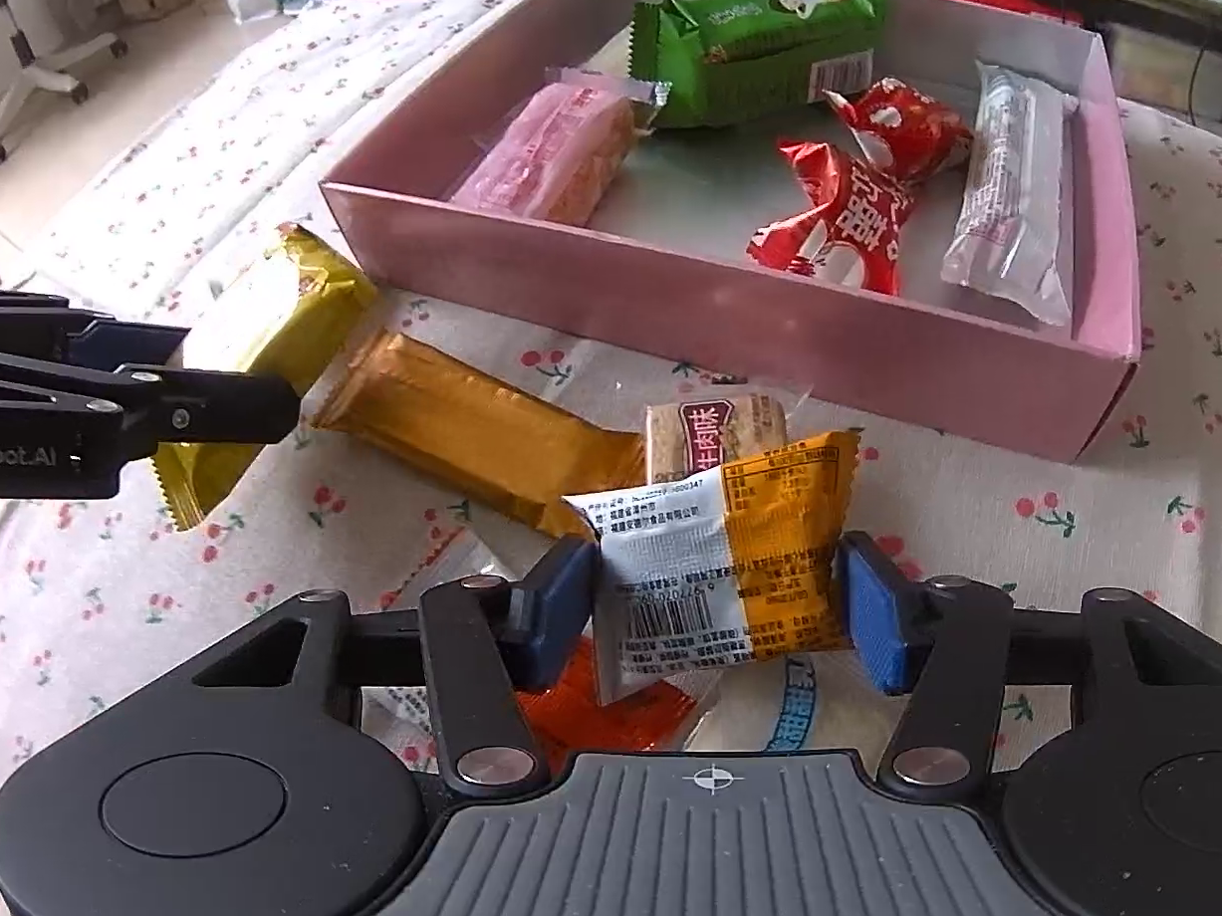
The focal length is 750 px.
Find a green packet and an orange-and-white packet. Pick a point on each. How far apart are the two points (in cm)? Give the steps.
Green packet: pixel (744, 53), depth ≈ 25.8 cm
Orange-and-white packet: pixel (716, 565), depth ≈ 13.0 cm
Difference in the image plane ≈ 15.2 cm
Depth difference = 25.8 - 13.0 = 12.8 cm
Distance = sqrt(difference in the image plane^2 + depth difference^2) = sqrt(15.2^2 + 12.8^2) = 19.9 cm
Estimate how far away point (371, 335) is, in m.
0.218
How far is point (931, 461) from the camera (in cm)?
19.6
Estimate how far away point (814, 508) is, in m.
0.130
